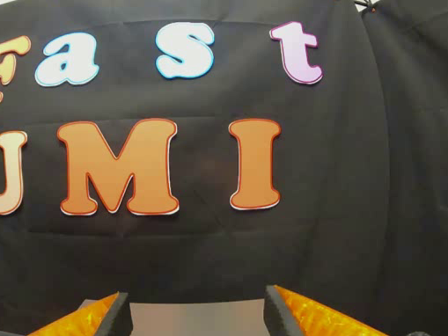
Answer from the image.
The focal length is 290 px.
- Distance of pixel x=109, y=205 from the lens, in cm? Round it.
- Around 84 cm
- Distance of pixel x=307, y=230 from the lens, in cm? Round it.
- Around 95 cm
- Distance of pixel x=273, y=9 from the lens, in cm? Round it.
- Around 101 cm
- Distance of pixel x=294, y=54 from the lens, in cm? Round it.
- Around 99 cm
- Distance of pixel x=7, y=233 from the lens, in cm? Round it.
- Around 78 cm
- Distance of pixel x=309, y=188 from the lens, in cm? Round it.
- Around 95 cm
